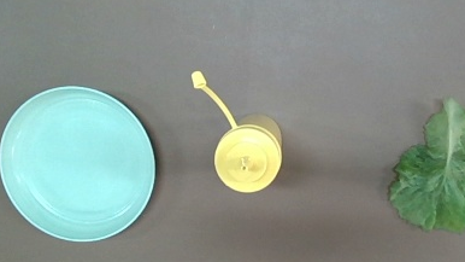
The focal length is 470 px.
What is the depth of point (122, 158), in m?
0.60
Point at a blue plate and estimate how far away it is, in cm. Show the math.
Location: (77, 169)
Edges: (0, 164), (154, 164)
Size in pixels = 154 - 0 = 154 px
Actual size: about 19.6 cm
Depth = focal length * actual size / size in pixels = 470 * 19.6 / 154 = 59.8 cm
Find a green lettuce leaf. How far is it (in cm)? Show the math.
Location: (436, 185)
Edges: (422, 227), (461, 108)
Size in pixels = sqrt((461 - 422)^2 + (227 - 108)^2) = 125 px
Actual size: about 15.9 cm
Depth = focal length * actual size / size in pixels = 470 * 15.9 / 125 = 59.8 cm
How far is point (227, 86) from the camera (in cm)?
58.9
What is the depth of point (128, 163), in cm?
59.8
